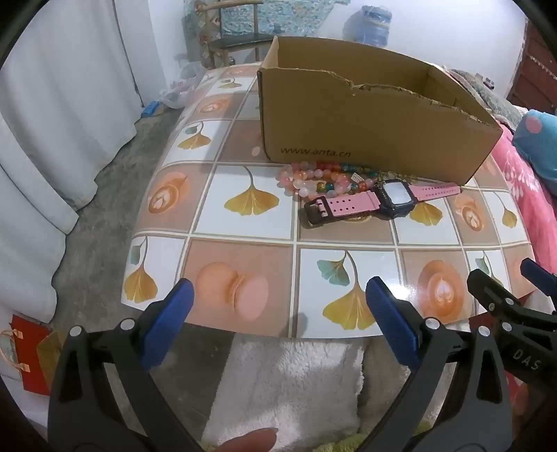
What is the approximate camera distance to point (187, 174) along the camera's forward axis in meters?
0.233

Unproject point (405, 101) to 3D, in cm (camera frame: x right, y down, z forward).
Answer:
(11.7, -11.3, 14.5)

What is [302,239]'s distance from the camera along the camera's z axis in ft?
0.620

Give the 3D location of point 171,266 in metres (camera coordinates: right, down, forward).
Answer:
(-0.097, 0.037, 0.175)

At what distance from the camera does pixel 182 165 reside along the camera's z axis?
243 millimetres

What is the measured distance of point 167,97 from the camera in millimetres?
1110

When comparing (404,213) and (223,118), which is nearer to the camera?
(404,213)

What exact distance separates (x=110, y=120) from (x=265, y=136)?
137.3 cm

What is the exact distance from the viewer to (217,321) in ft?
0.502

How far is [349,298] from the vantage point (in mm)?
160

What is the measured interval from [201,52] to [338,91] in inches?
74.32

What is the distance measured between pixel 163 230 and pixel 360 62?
16.91 inches

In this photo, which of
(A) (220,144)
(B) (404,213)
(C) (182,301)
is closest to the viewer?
(C) (182,301)

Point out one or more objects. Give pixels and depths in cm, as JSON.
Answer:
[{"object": "table", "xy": [244, 243], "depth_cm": 18.7}]

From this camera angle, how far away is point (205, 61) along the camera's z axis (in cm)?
126.6

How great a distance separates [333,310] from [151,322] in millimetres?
133

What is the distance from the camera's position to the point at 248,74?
402mm

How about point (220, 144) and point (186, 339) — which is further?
point (186, 339)
